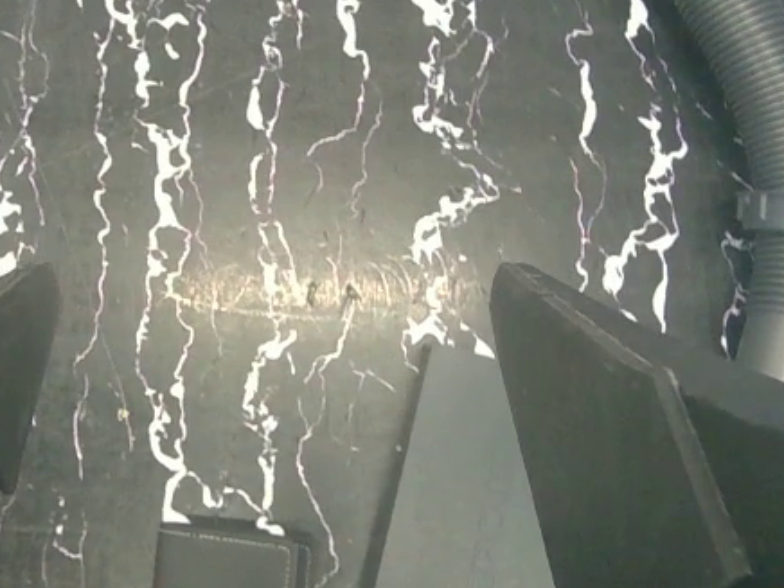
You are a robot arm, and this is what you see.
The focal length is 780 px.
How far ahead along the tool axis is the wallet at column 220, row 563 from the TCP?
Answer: 2.5 centimetres.
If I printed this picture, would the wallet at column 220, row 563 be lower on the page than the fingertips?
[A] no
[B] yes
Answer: [B] yes
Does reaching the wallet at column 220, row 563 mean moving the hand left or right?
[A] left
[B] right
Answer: [A] left
